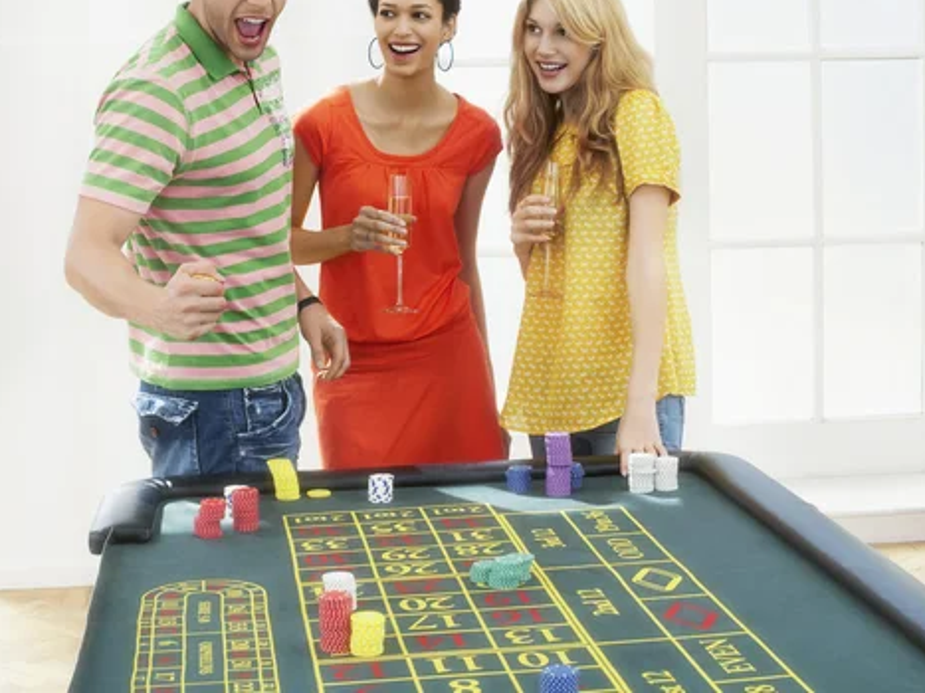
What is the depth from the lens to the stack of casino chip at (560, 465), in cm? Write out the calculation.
Edge pixels: (558, 432), (559, 498)
Actual size across the view ≈ 10.2 cm
Size in the image = sqrt((559 - 558)^2 + (498 - 432)^2) = 66 px
Focal length ≈ 1420 px
Distance from the camera = focal length * actual size / size in the image = 1420 * 10.2 / 66 = 219.5 cm
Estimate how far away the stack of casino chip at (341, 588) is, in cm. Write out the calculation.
Edge pixels: (339, 570), (339, 606)
Actual size across the view ≈ 4.3 cm
Size in the image = 606 - 570 = 36 px
Distance from the camera = focal length * actual size / size in the image = 1420 * 4.3 / 36 = 169.6 cm
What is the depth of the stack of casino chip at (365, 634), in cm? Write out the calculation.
Edge pixels: (367, 610), (367, 658)
Actual size across the view ≈ 5.2 cm
Size in the image = 658 - 610 = 48 px
Distance from the camera = focal length * actual size / size in the image = 1420 * 5.2 / 48 = 153.8 cm
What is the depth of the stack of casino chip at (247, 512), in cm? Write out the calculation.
Edge pixels: (245, 485), (245, 533)
Actual size across the view ≈ 6.8 cm
Size in the image = 533 - 485 = 48 px
Distance from the camera = focal length * actual size / size in the image = 1420 * 6.8 / 48 = 201.2 cm
